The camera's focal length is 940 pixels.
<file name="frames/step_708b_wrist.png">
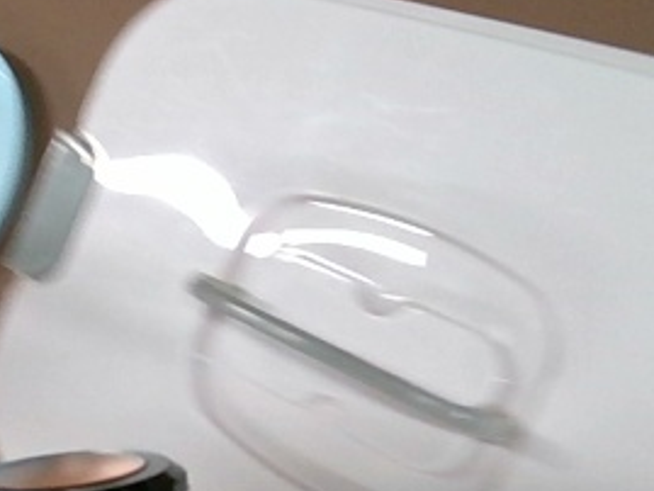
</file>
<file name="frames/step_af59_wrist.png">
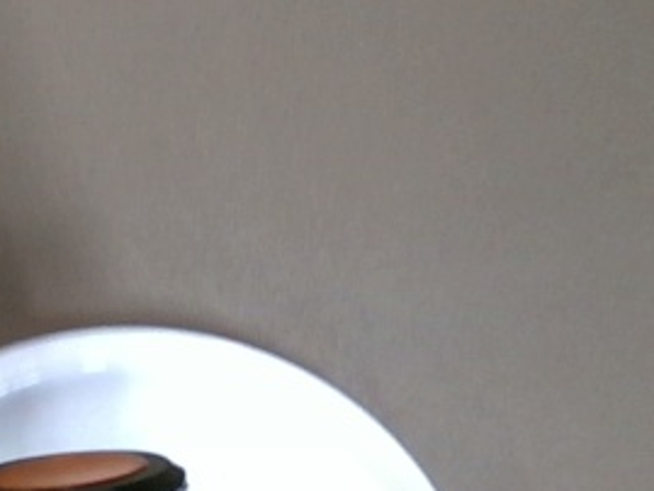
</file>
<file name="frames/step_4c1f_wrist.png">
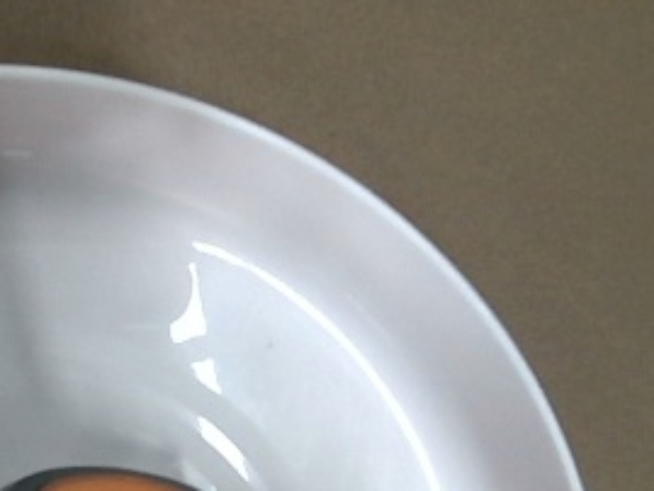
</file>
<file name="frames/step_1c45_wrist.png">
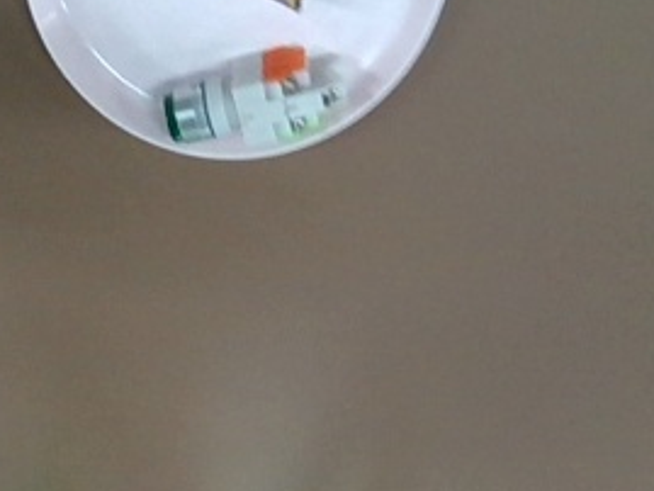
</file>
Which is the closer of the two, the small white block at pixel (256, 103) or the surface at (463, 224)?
small white block at pixel (256, 103)
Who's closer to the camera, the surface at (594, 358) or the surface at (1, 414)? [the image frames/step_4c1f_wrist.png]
surface at (1, 414)
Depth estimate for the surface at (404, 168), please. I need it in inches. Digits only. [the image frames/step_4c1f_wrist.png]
6.3
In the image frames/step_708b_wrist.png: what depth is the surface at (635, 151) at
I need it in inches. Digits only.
11.8
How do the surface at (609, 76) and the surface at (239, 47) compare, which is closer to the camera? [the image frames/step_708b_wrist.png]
surface at (609, 76)
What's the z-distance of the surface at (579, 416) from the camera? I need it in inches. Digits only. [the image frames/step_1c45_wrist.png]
22.9
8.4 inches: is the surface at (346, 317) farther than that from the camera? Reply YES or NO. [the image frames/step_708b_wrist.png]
YES
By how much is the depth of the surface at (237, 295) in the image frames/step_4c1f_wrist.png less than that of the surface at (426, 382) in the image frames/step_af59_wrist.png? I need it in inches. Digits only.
4.7
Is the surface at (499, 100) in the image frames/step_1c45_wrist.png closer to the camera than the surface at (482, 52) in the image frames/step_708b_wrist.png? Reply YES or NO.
NO
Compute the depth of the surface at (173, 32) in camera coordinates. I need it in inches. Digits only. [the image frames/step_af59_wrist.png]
9.8
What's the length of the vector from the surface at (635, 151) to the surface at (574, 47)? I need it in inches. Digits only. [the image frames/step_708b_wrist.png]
1.7
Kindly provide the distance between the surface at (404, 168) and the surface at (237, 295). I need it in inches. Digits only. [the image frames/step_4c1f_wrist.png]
1.4
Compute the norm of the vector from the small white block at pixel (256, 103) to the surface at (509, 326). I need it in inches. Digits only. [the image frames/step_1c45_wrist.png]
8.0
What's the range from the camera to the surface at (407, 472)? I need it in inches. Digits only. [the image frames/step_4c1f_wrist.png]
5.9
